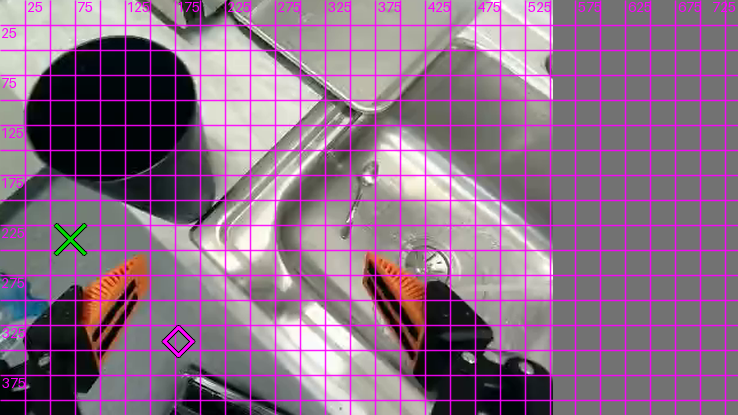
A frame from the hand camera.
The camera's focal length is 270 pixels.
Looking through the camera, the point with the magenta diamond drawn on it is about 99.6 centimetres away.
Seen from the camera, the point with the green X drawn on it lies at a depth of 104.8 centimetres.
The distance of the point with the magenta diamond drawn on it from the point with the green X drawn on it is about 59.6 centimetres.
